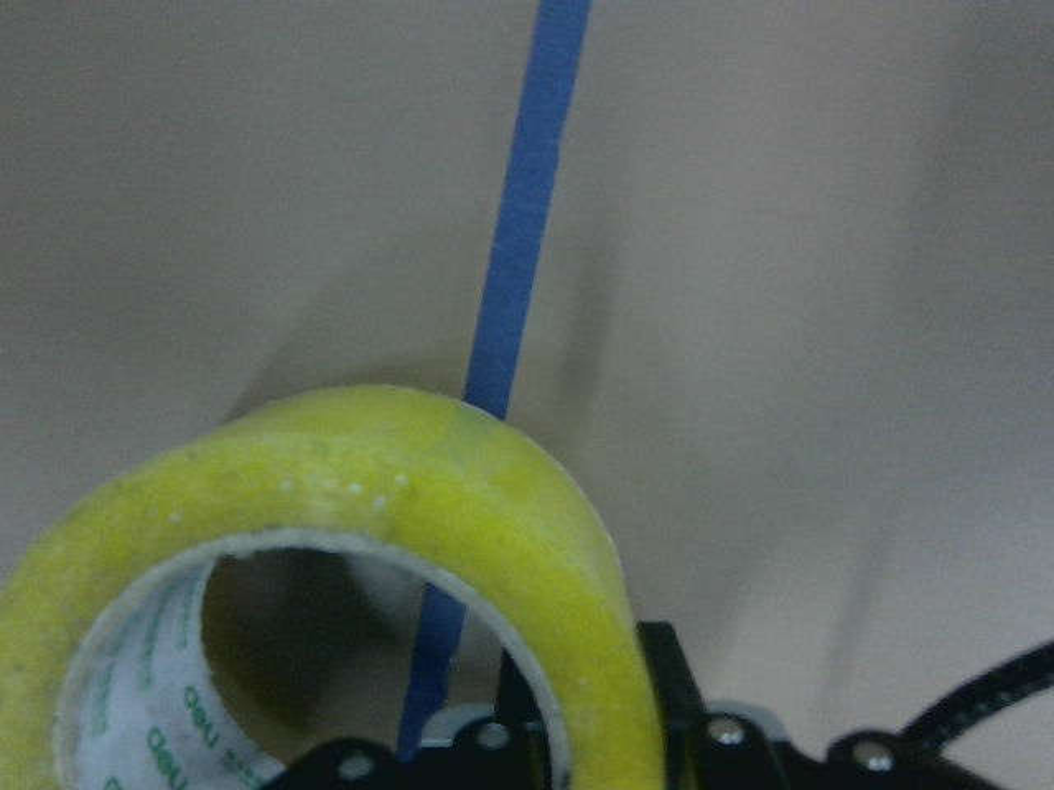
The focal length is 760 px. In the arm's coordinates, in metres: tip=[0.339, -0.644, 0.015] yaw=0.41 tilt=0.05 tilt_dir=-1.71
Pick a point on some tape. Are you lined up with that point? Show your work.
Tape: pixel (407, 478)
Spot straight below the gripper: (585, 640)
Offset right in the picture ≈ -0.027 m
Offset up in the picture ≈ 0.054 m
Picture right, in the arm's axes = (cos(yaw), sin(yaw)) = (cos(0.41), sin(0.41)) = (0.917, 0.399)
Picture up, in the arm's axes = (-sin(yaw), cos(yaw)) = (-0.399, 0.917)
Move = offset right × picture right + offset up × picture up = -0.027 × (0.917, 0.399) + 0.054 × (-0.399, 0.917) = (-0.046, 0.039) m
New position = tip + move = (0.339, -0.644) + (-0.046, 0.039) = (0.293, -0.605) m
Distance to move = √((-0.046)² + 0.039²) = 0.060 m
Lined up (within 0.02 m)? 0.060 ≥ 0.02, so no
